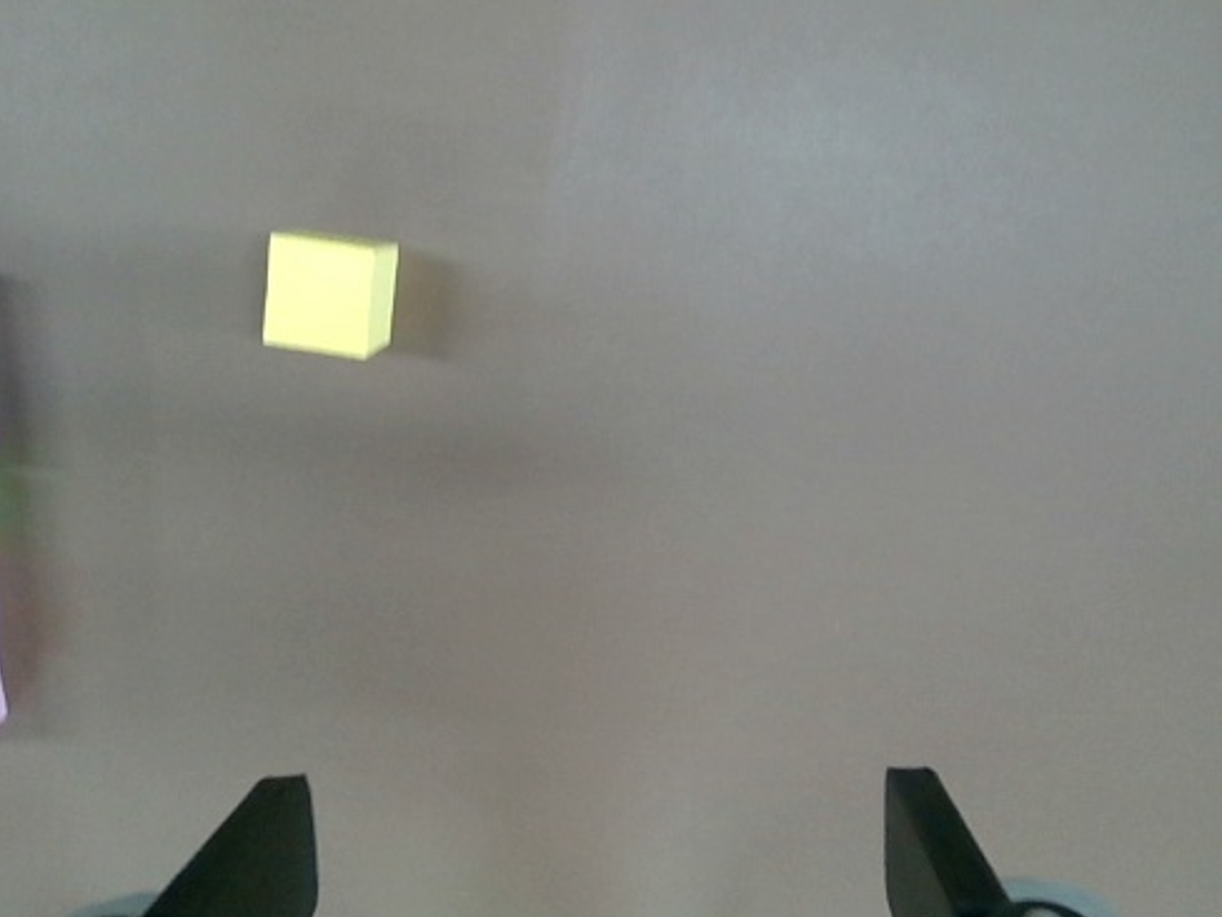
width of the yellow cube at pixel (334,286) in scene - 6.9 centimeters
